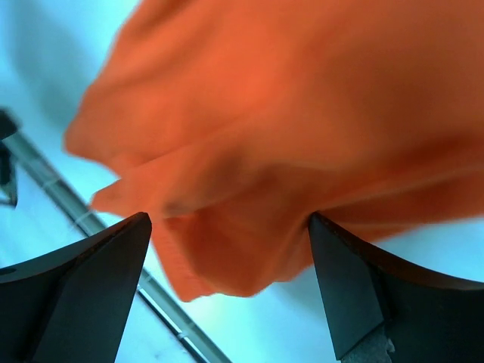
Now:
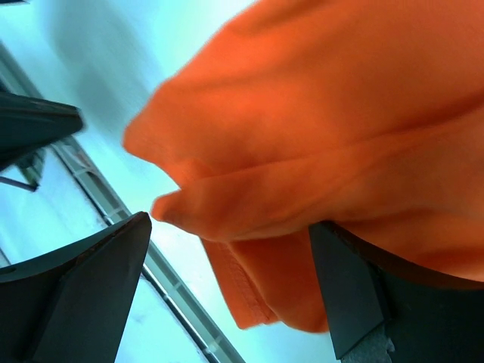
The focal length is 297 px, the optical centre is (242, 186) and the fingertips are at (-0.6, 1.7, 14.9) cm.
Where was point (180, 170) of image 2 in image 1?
[115, 163]
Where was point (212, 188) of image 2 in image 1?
[139, 175]
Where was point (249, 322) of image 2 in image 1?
[190, 295]
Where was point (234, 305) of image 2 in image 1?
[173, 280]
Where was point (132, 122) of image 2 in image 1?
[70, 125]
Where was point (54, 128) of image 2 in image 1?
out of view
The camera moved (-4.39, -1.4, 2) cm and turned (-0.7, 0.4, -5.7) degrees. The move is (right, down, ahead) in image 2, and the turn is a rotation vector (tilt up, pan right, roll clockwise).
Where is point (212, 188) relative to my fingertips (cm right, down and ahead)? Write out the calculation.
Same point in image 1: (139, 175)
Lens distortion: small
Without the rotation = (139, 175) rotated by (0.7, -0.4, 5.7) degrees = (138, 161)
Shift in x = 138 - 212 = -74 px
Pixels from centre = 138 - 242 = -104 px
Depth = (focal length * move right - pixels from centre * move ahead) / shift = (297 * (-4.39) - (-104) * 2) / (-74) = (-1303.83 - (-208)) / (-74) = -1095.83 / (-74) = 14.8 cm
Right of the camera = (x - centre x) * depth / focal length = (212 - 242) * 14.8 / 297 = -1.5 cm
Down from the camera = (y - centre y) * depth / focal length = (188 - 186) * 14.8 / 297 = 0.1 cm
From the fingertips = (right, down, depth) - fingertips = (-1.5, 0.1, 14.8) - (-0.6, 1.7, 14.9) = (-0.9, -1.6, -0.1) cm
Between the fingers? maybe
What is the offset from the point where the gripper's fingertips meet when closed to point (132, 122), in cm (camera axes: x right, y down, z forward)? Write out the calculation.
Same point in image 1: (70, 125)
Lens distortion: small
Without the rotation = (70, 125) rotated by (0.7, -0.4, 5.7) degrees = (74, 104)
Shift in x = 74 - 132 = -58 px
Pixels from centre = 74 - 242 = -168 px
Depth = (focal length * move right - pixels from centre * move ahead) / shift = (297 * (-4.39) - (-168) * 2) / (-58) = (-1303.83 - (-336)) / (-58) = -967.83 / (-58) = 16.7 cm
Right of the camera = (x - centre x) * depth / focal length = (132 - 242) * 16.7 / 297 = -6.2 cm
Down from the camera = (y - centre y) * depth / focal length = (122 - 186) * 16.7 / 297 = -3.6 cm
From the fingertips = (right, down, depth) - fingertips = (-6.2, -3.6, 16.7) - (-0.6, 1.7, 14.9) = (-5.6, -5.3, 1.8) cm
Between the fingers? no
